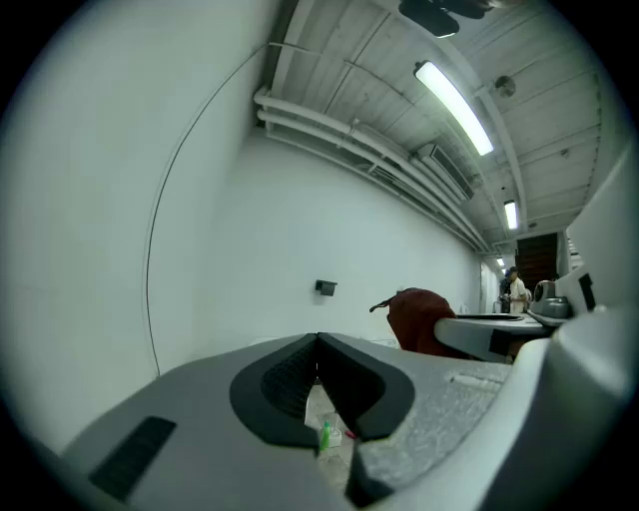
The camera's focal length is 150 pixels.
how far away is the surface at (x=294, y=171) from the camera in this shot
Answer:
Its depth is about 149.1 cm.
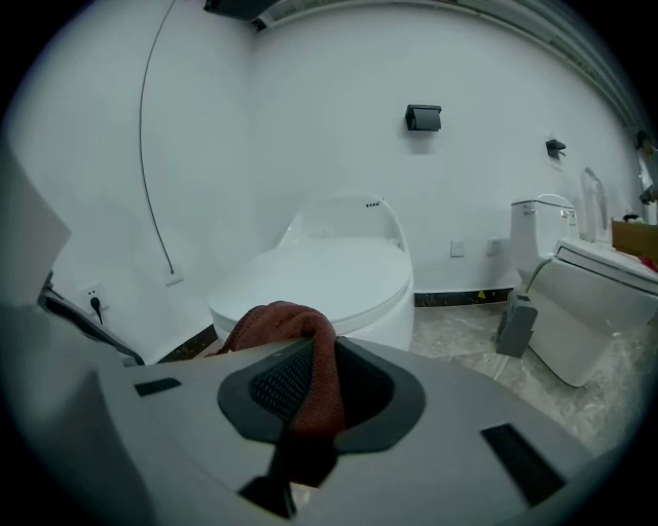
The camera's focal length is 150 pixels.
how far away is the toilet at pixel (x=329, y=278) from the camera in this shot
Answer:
Its depth is about 19.8 cm.
